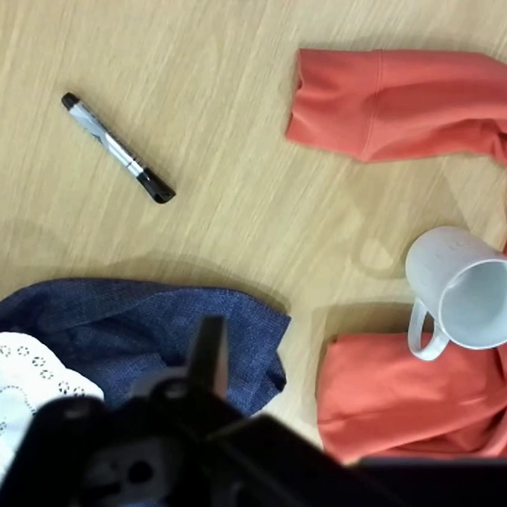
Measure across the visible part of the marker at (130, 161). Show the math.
Physical size ≈ 13.9 cm
Opposite edges: (64, 95), (169, 200)
Size in pixels = sqrt((169 - 64)^2 + (200 - 95)^2) = 148 px
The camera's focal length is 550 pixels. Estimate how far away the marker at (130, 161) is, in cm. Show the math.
Distance = focal length * physical size / size in pixels = 550 * 13.9 / 148 = 51.7 cm
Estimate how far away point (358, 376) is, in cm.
64.0
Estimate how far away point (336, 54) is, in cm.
52.7
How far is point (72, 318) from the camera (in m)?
0.596
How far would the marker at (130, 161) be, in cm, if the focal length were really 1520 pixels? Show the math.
Distance = focal length * physical size / size in pixels = 1520 * 13.9 / 148 = 142.8 cm
